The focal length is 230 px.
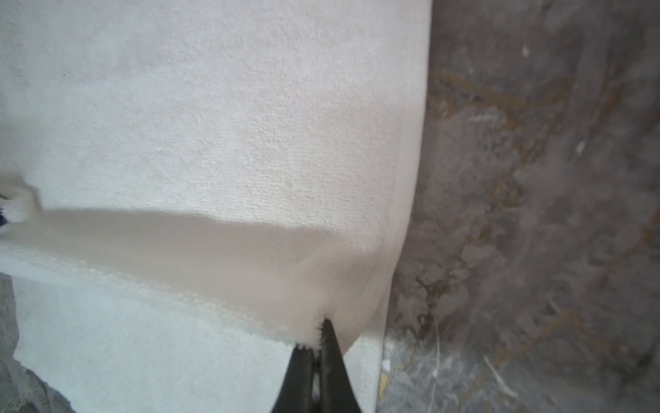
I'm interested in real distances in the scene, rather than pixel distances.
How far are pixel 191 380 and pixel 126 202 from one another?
0.103 m

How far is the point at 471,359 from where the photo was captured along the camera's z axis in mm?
97

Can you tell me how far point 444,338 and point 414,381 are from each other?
0.025m

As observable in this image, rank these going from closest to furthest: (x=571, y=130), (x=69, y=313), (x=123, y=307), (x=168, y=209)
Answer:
(x=571, y=130)
(x=168, y=209)
(x=123, y=307)
(x=69, y=313)

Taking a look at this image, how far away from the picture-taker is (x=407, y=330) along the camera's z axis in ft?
0.345

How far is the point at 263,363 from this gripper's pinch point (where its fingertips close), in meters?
0.046

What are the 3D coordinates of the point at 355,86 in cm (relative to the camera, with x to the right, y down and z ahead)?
(1.6, -4.3, 9.2)

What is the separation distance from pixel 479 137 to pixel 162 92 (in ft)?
0.482

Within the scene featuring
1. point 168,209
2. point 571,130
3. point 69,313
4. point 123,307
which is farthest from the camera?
point 69,313

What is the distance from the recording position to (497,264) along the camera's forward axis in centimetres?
9.1

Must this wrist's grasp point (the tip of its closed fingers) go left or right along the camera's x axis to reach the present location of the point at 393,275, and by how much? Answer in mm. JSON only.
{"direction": "right", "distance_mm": 37}

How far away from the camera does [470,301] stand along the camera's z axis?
9.6 centimetres

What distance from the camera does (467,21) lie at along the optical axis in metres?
0.089

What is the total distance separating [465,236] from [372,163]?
47mm

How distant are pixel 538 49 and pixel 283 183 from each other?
0.105 m

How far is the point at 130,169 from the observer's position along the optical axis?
0.420 ft

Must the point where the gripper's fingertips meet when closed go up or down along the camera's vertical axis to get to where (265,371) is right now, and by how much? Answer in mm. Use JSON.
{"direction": "down", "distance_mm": 32}

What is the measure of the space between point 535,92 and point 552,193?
3.5 cm

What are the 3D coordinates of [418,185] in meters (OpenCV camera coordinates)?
(0.044, -0.007, 0.099)

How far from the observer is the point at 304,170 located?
99 mm

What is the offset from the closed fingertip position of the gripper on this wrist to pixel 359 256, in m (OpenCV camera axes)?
(0.021, -0.027, 0.009)

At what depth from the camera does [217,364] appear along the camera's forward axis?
127mm

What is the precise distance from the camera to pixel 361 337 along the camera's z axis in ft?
0.365

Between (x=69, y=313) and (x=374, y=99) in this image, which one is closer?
(x=374, y=99)

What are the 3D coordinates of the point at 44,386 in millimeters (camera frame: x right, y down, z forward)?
(-266, 170, 226)

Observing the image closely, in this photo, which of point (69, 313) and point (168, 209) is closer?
point (168, 209)

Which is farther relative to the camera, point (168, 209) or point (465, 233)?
point (168, 209)
